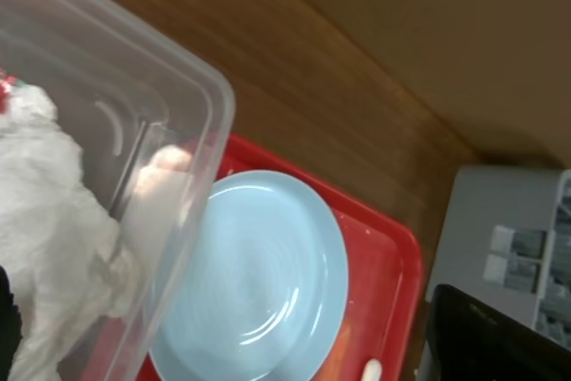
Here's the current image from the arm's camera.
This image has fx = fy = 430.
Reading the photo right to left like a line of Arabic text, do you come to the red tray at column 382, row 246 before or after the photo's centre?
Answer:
before
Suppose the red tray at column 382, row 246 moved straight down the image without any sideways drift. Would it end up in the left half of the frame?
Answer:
no
